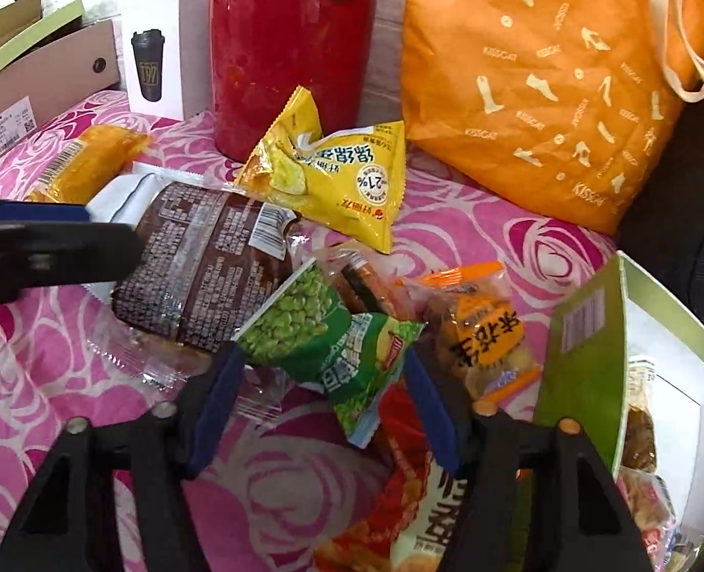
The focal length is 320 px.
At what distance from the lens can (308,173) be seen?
0.530 feet

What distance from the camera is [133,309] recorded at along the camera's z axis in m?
0.114

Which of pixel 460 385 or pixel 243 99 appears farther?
pixel 243 99

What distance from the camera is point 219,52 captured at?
0.174 m

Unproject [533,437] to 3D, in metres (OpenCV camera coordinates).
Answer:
(0.051, 0.042, 0.069)

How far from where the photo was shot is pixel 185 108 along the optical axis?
24.5 cm

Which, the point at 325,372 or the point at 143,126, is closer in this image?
the point at 325,372

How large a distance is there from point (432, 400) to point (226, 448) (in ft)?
0.300

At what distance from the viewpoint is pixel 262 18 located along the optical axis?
0.147m

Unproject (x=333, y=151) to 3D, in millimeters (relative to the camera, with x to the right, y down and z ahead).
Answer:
(-10, -75, 166)

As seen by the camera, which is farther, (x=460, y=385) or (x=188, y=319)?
(x=188, y=319)

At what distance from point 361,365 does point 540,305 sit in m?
0.138

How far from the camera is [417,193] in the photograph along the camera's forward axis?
0.219 meters

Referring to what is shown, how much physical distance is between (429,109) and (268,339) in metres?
0.168

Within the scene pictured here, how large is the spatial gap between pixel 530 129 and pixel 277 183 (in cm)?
17.3

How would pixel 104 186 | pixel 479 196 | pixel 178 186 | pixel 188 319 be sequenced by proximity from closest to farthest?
1. pixel 188 319
2. pixel 178 186
3. pixel 104 186
4. pixel 479 196

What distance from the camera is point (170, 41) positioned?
0.186 metres

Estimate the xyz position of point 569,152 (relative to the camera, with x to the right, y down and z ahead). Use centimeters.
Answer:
(16.6, -9.5, 17.8)

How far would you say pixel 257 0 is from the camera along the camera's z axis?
13.7 centimetres

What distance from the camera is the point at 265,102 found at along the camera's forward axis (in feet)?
0.628

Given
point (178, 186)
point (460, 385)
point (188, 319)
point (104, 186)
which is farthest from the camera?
point (104, 186)

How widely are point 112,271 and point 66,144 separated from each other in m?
0.293

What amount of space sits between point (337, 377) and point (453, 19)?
20.1cm
